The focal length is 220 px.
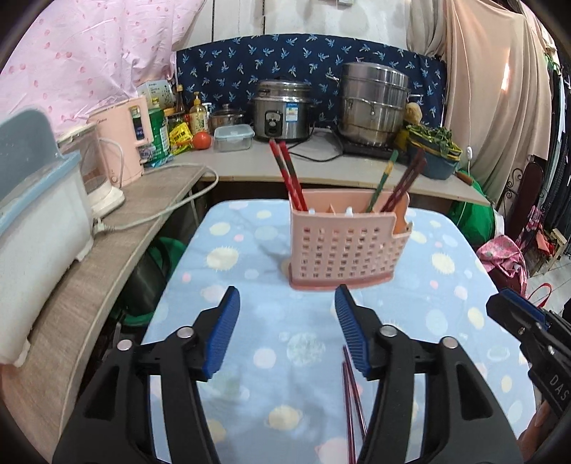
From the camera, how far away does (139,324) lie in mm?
422

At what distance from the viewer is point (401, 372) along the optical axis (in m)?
0.051

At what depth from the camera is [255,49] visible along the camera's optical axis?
781mm

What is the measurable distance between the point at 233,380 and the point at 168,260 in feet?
1.647

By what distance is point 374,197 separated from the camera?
305 millimetres

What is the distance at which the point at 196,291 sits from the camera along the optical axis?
1.095ft

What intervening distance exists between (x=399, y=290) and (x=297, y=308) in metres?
0.178

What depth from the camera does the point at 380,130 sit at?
0.688 metres

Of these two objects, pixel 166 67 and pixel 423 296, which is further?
pixel 166 67

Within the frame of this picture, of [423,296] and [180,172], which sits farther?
[180,172]

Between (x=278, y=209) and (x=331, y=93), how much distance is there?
797mm

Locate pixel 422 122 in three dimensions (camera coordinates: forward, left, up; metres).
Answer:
(0.869, -0.705, 0.560)

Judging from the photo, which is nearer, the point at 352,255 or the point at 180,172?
the point at 352,255

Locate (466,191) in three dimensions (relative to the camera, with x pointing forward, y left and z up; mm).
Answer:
(630, -705, 155)

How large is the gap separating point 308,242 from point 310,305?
4.07 inches

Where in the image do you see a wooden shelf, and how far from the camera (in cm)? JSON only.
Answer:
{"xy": [107, 250], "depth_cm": 30.2}

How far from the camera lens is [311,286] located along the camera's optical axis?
0.341m

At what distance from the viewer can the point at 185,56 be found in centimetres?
78.3
